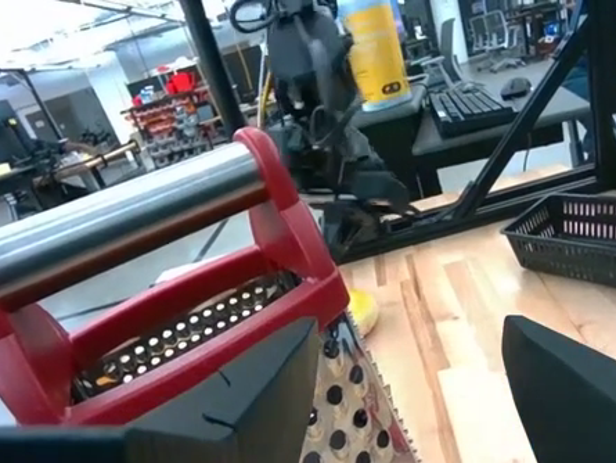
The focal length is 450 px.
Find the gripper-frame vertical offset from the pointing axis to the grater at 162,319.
You'd move 4.2 centimetres down.
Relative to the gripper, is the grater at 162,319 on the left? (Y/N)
Y
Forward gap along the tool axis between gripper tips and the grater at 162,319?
About 8.4 centimetres along the axis.
